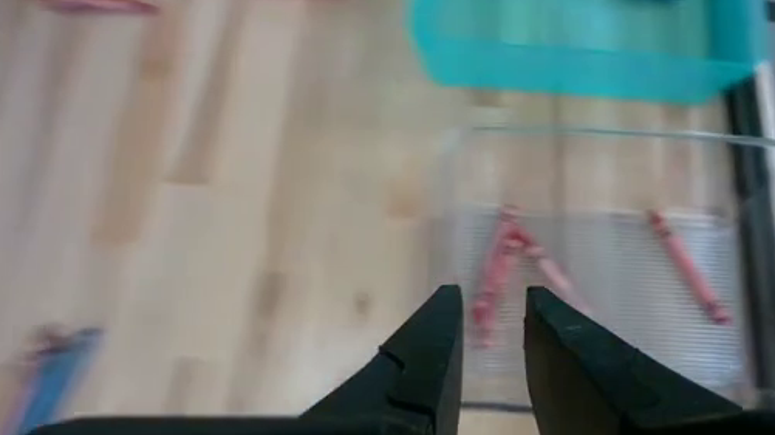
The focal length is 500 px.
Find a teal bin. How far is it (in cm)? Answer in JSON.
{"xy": [522, 30], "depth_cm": 42.5}
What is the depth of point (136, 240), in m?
0.37
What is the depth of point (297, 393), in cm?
34.1
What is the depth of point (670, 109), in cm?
40.7
